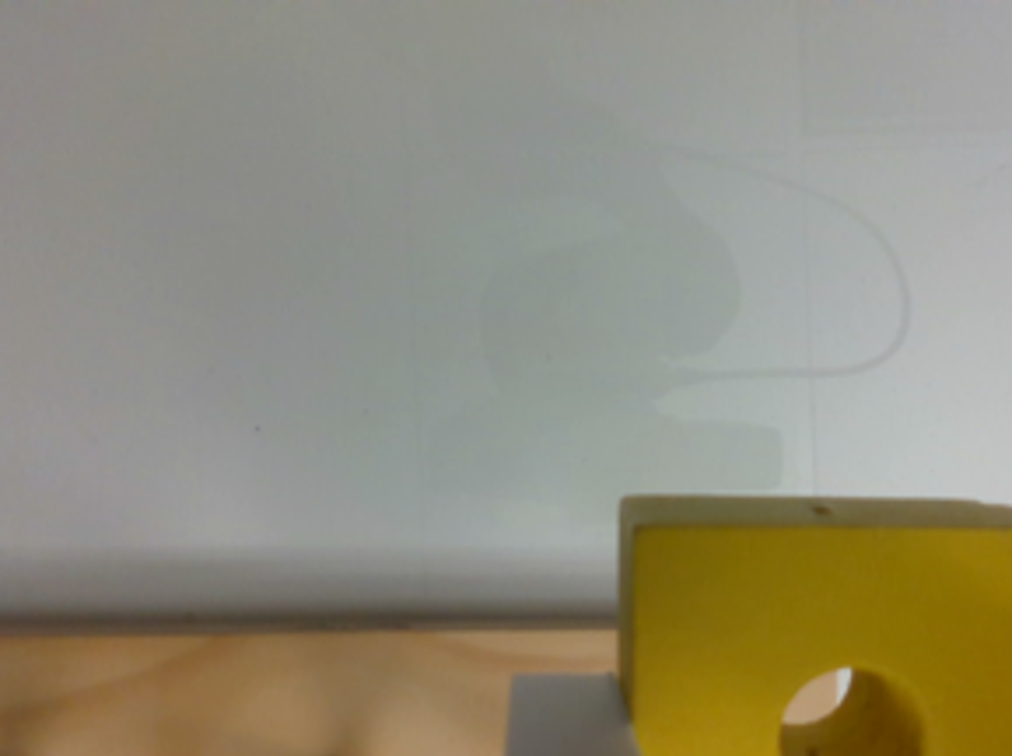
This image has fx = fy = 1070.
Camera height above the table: 31.8 cm.
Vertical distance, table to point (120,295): 0.0 cm.
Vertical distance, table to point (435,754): 1.6 cm.
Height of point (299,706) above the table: 1.7 cm.
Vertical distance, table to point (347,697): 1.7 cm.
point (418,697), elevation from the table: 1.7 cm.
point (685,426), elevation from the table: 0.0 cm.
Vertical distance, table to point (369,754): 1.6 cm.
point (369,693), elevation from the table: 1.7 cm.
